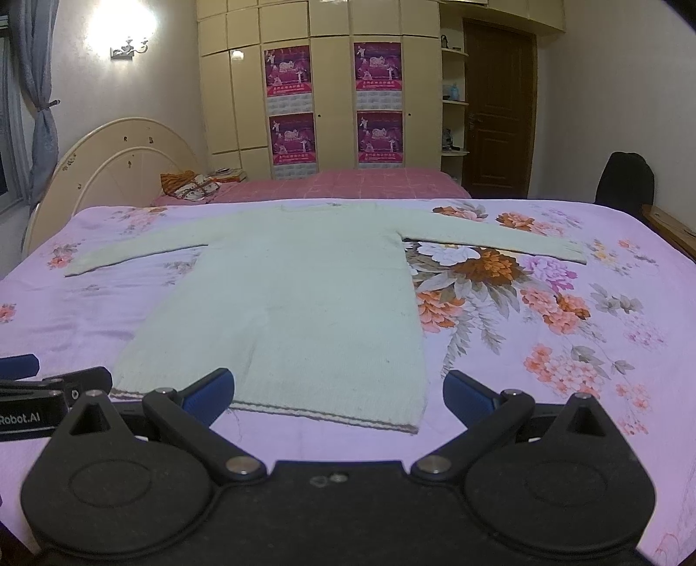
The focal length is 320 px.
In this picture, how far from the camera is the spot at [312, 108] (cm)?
About 239.1 cm
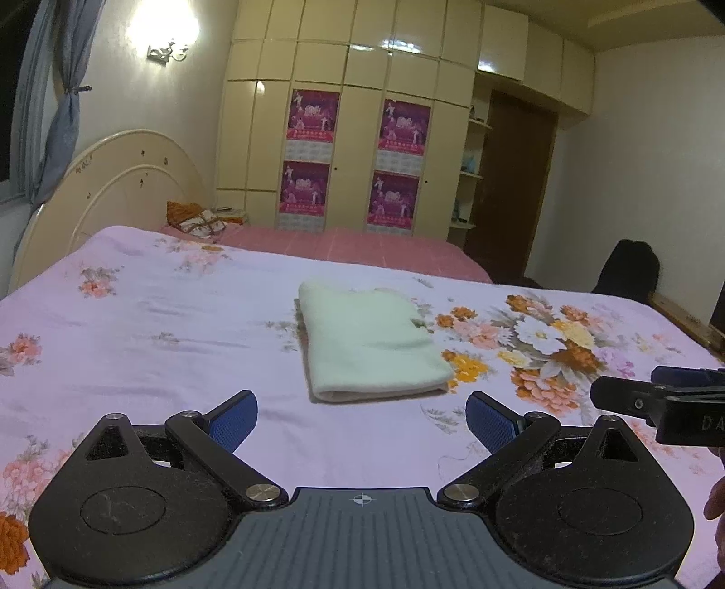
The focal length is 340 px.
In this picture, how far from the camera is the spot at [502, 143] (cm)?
About 294.8 cm
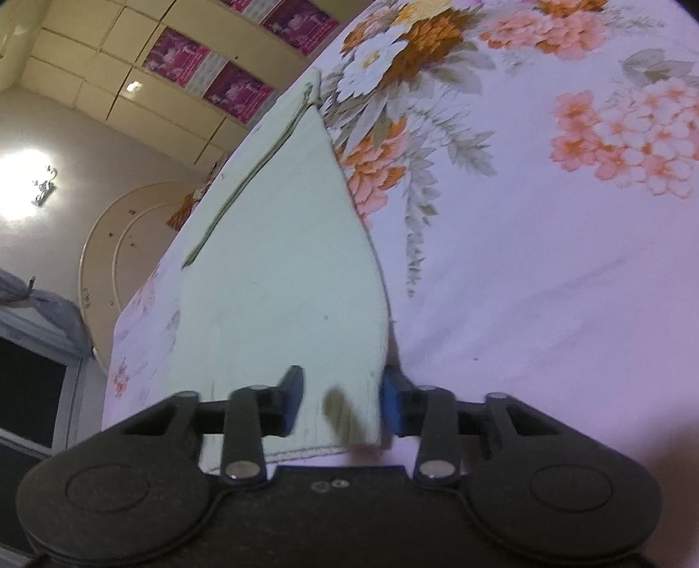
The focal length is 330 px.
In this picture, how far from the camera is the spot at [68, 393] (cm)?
About 105.4 cm
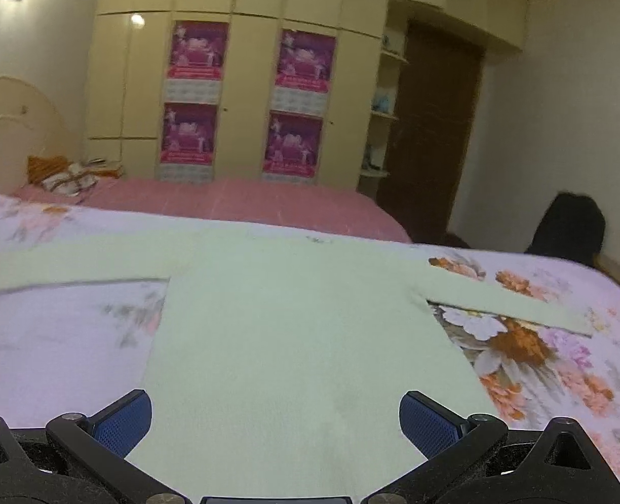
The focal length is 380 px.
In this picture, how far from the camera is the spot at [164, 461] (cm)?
About 23.9 cm
